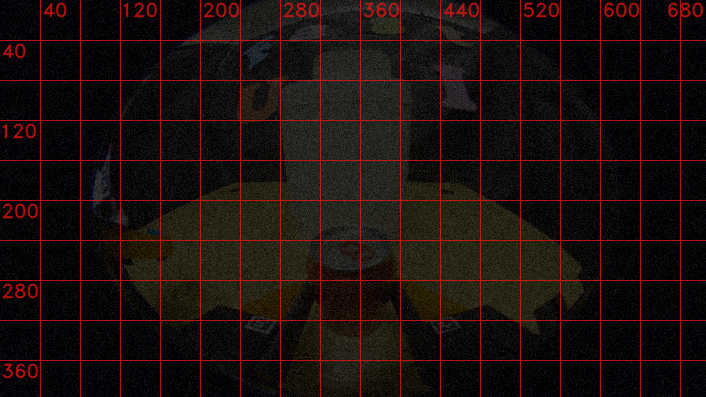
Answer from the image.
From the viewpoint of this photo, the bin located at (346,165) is 23.6 cm away.
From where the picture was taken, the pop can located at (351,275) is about 9.4 cm away.
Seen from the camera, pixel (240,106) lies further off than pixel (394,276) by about 53.3 cm.
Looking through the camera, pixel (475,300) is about 14.7 cm away.
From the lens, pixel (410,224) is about 35.9 cm away.
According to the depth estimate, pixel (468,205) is 45.0 cm from the camera.
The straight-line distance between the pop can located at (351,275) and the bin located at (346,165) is 17.7 cm.
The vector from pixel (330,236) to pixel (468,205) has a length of 48.5 cm.
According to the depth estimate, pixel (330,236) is 12.0 cm from the camera.
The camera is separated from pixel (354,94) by 18.8 cm.
